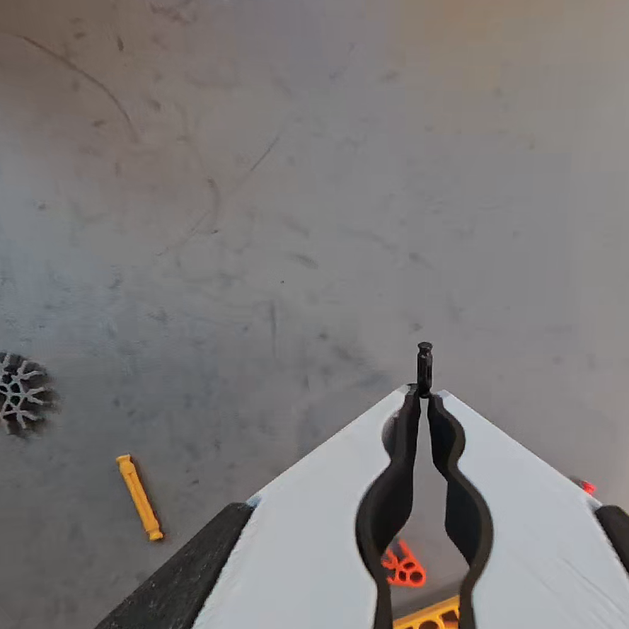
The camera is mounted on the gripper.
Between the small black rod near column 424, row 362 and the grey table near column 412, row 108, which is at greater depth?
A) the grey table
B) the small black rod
A
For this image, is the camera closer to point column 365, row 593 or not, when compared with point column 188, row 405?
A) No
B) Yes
B
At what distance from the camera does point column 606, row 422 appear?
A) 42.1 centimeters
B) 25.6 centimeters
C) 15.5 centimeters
C
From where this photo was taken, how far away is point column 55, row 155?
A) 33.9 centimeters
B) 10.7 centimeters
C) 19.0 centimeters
C
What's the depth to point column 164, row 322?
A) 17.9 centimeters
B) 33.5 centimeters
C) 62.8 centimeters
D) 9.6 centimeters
A
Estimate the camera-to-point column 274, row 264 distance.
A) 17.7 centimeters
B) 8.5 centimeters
A
